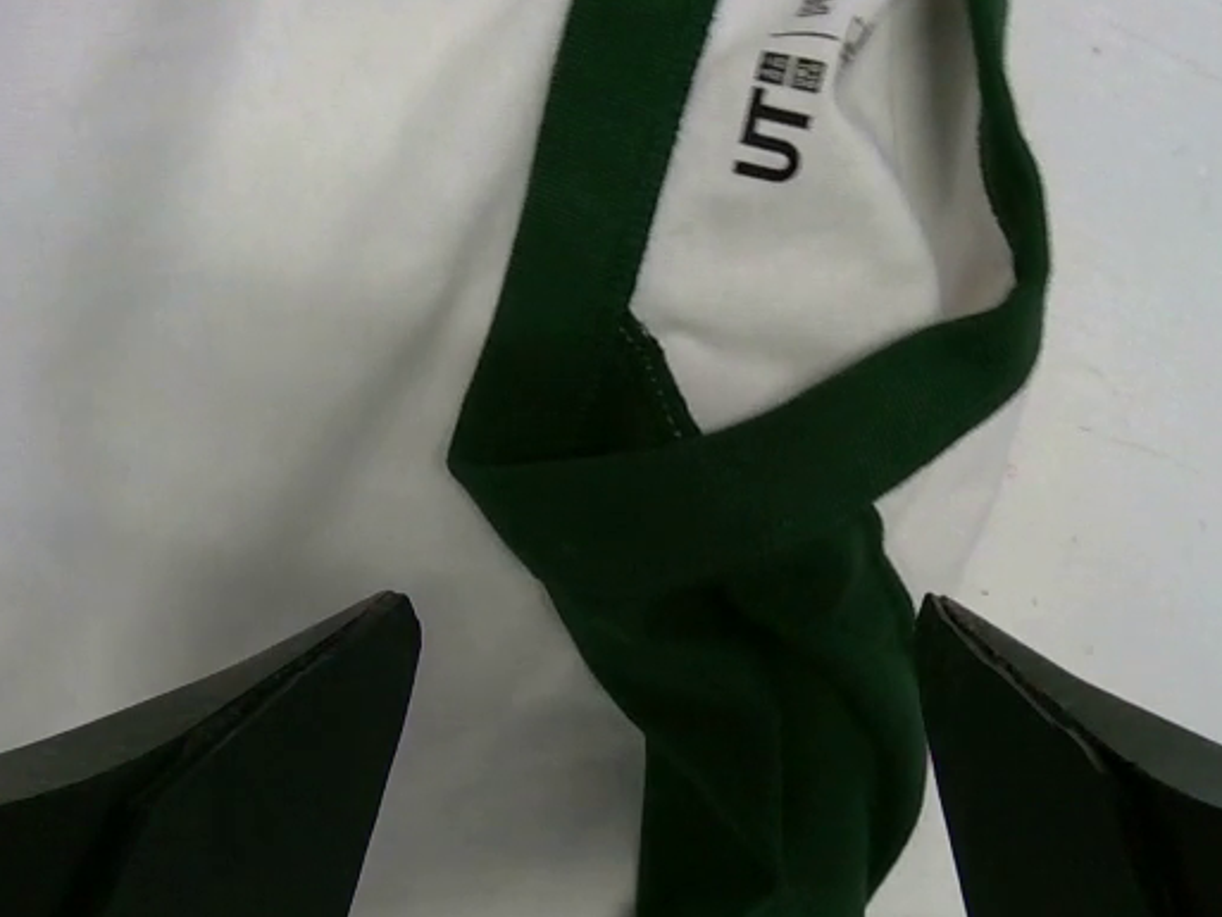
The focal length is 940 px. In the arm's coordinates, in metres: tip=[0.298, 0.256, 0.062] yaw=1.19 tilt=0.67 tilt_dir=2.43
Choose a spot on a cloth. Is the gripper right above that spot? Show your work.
Cloth: at (239, 156)
Going straight down, the gripper lands at: (629, 560)
Error right in the image ≈ -0.064 m
Error up in the image ≈ 0.073 m
Image right, in the arm's axes = (cos(yaw), sin(yaw)) = (cos(1.19), sin(1.19)) = (0.372, 0.928)
Image up, in the arm's axes = (-sin(yaw), cos(yaw)) = (-0.928, 0.372)
Move = error right × image right + error up × image up = -0.064 × (0.372, 0.928) + 0.073 × (-0.928, 0.372) = (-0.092, -0.032) m
Goal = tip + move = (0.298, 0.256) + (-0.092, -0.032) = (0.206, 0.224) m
Distance to move = √((-0.092)² + (-0.032)²) = 0.097 m
Lined up (within 0.02 m)? 0.097 ≥ 0.02, so no
